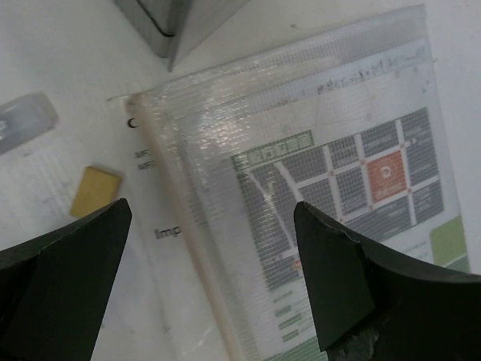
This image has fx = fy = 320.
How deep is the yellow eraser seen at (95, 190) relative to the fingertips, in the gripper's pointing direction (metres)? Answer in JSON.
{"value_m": 0.036}

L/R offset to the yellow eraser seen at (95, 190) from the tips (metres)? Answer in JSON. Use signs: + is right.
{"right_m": -0.076}

